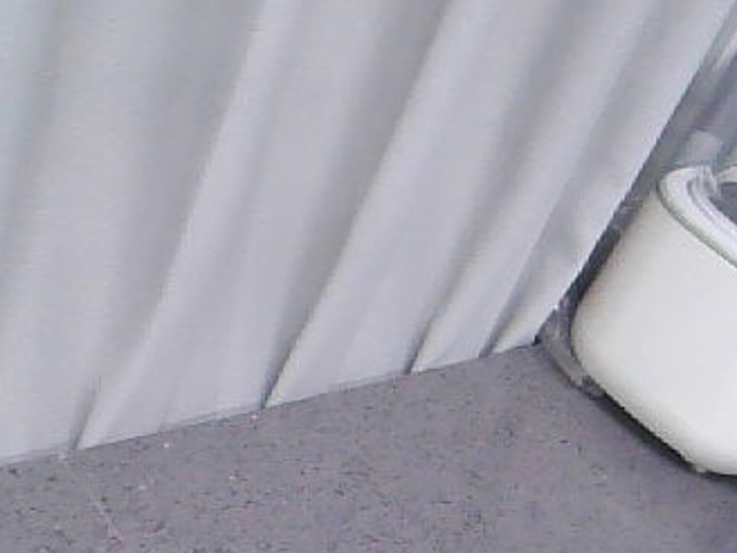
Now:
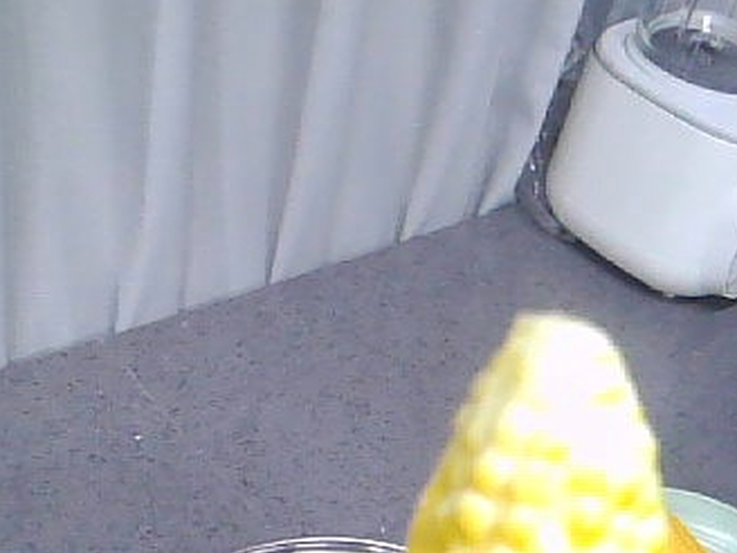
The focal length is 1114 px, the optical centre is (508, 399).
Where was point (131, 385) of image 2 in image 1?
[97, 520]
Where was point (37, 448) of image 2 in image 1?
out of view
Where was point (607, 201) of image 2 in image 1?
[651, 358]
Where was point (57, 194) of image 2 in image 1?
[50, 270]
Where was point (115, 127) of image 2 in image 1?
[143, 198]
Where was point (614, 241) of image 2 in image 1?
[651, 403]
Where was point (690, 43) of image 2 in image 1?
out of view
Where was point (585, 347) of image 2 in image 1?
moved
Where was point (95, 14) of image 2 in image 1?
[155, 58]
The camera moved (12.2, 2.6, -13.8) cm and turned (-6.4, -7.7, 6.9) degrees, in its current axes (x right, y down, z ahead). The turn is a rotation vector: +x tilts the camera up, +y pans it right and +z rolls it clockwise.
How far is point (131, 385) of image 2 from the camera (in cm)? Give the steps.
Match in image 1: (97, 520)
Lens distortion: small
Without the rotation = (97, 520) rotated by (6.4, 7.7, -6.9) degrees = (271, 430)
Shift in x = 271 - 131 = 140 px
Pixels from centre = 271 - 508 = -237 px
Depth = (focal length * move right - pixels from centre * move ahead) / shift = (1114 * 12.2 - (-237) * (-13.8)) / 140 = (13590.8 - 3270.6) / 140 = 10320.2 / 140 = 73.7 cm
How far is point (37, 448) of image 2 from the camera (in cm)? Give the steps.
Match in image 1: out of view, so can't triangulate
Depth by eye ~ 67.7 cm
